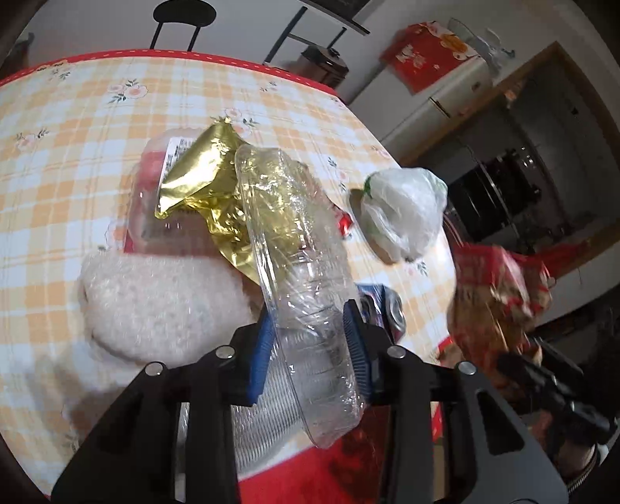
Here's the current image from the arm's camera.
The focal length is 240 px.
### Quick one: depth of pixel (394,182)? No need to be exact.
30 cm

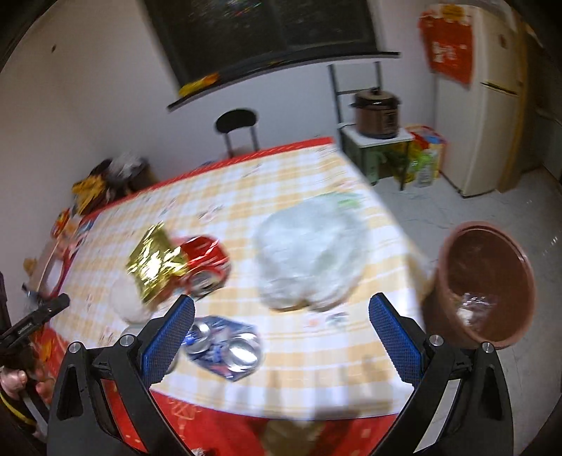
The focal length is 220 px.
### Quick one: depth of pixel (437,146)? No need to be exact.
115 cm

